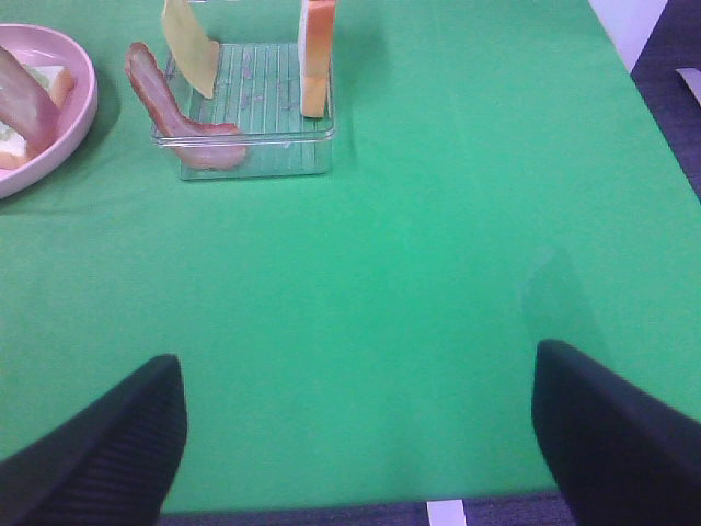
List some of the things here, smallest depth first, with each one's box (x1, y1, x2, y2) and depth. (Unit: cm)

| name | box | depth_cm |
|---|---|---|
| beige food piece | [298, 0, 336, 117] | 38.7 |
| beige food piece | [0, 66, 74, 170] | 47.3 |
| beige food piece | [161, 0, 219, 99] | 48.0 |
| pink bowl | [0, 24, 97, 198] | 50.5 |

